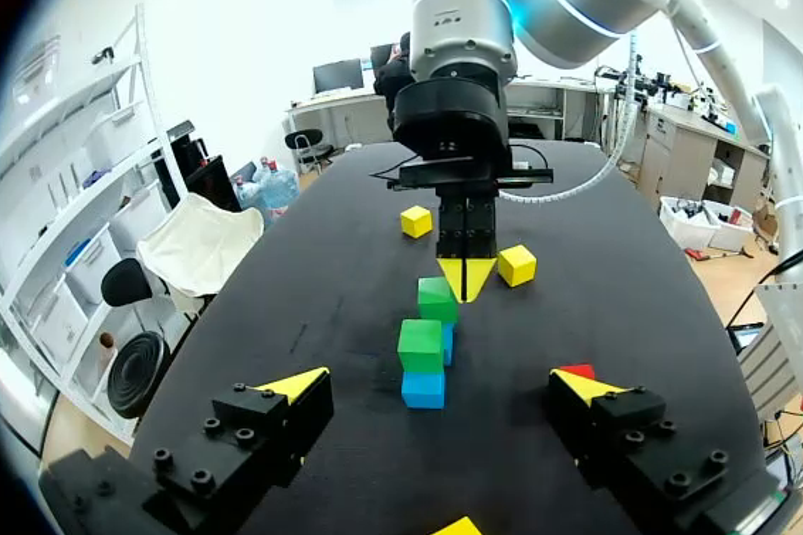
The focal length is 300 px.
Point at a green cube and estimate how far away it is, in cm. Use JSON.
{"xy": [422, 335], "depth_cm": 21.6}
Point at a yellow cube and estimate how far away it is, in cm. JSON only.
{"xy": [517, 261], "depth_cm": 31.1}
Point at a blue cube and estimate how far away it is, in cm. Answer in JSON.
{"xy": [422, 389], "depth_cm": 21.0}
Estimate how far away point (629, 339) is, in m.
0.253
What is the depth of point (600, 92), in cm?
193.2
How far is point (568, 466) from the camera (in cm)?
17.4
